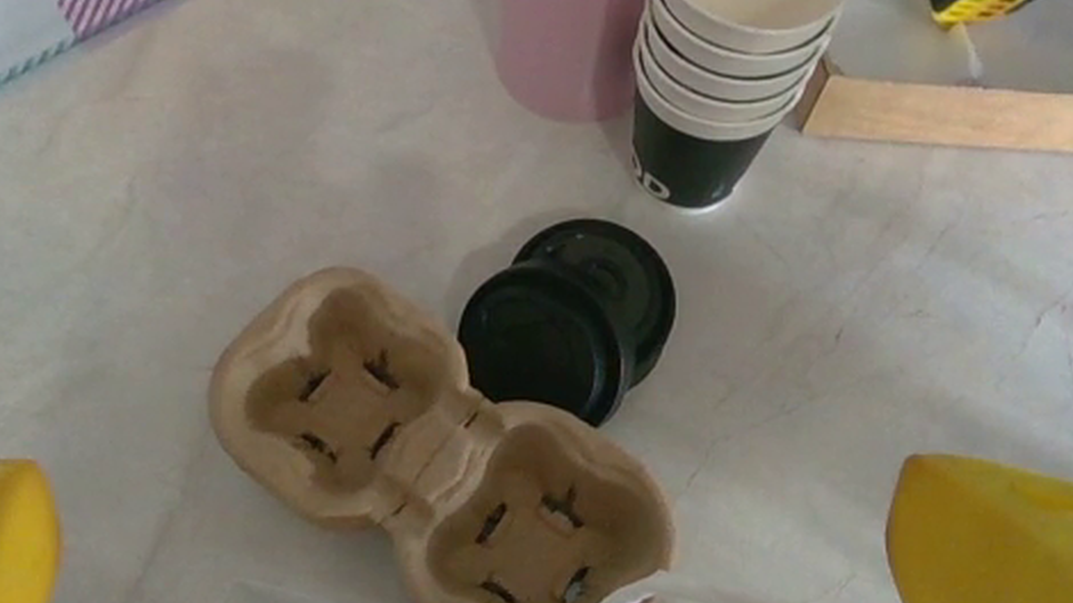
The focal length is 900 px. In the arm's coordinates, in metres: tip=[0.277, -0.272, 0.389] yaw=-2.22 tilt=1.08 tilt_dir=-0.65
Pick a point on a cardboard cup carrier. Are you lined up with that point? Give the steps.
Cardboard cup carrier: pixel (432, 464)
Spot straight below the gripper: below the picture
Offset right in the picture: about -0.017 m
Offset up in the picture: about 0.100 m
Picture right, in the arm's axes = (cos(yaw), sin(yaw)) = (cos(-2.22), sin(-2.22)) = (-0.605, -0.797)
Picture up, in the arm's axes = (-sin(yaw), cos(yaw)) = (0.797, -0.605)
Move = offset right * picture right + offset up * picture up = -0.017 * (-0.605, -0.797) + 0.100 * (0.797, -0.605) = (0.090, -0.047) m
Goal = tip + move = (0.277, -0.272) + (0.090, -0.047) = (0.367, -0.319) m
Length of the move = sqrt(0.090^2 + (-0.047)^2) = 0.102 m
Lined up (within 0.02 m)? 0.102 >= 0.02, so no
